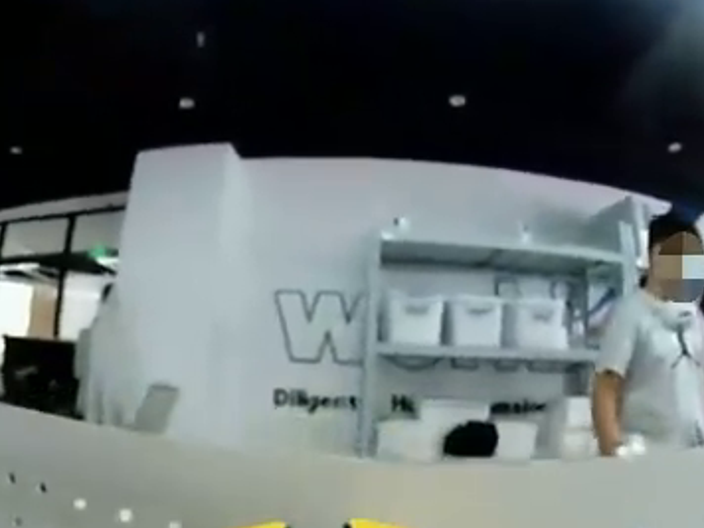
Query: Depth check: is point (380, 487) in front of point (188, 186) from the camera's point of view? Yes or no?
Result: yes
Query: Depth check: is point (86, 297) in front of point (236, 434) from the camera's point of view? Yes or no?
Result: no
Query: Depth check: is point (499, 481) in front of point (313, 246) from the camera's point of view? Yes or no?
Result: yes
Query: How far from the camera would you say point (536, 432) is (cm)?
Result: 235 centimeters
